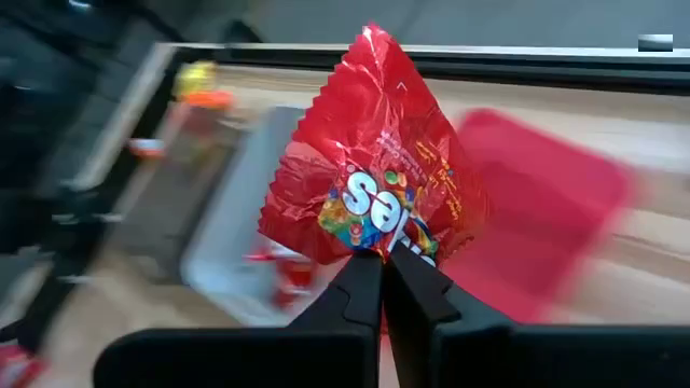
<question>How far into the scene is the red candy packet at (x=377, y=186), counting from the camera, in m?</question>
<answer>About 0.102 meters from the camera.</answer>
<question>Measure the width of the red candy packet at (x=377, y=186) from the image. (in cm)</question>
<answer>The red candy packet at (x=377, y=186): about 6.9 centimeters.</answer>
